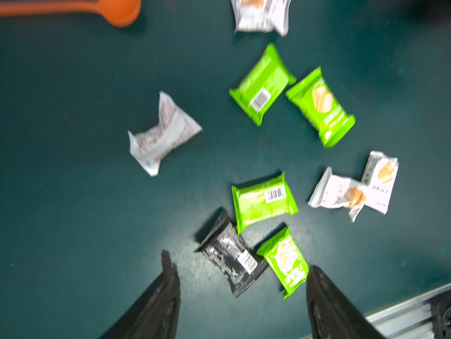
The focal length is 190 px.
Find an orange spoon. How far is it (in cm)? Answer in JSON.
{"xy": [119, 12], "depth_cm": 19.9}
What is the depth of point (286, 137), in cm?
25.6
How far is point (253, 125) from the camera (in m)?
0.25
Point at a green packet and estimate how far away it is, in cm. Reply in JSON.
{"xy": [263, 85], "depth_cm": 23.3}
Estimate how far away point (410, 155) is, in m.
0.30
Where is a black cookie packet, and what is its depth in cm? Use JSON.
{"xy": [223, 247], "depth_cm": 22.1}
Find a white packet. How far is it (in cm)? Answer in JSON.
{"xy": [152, 144], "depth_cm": 18.7}
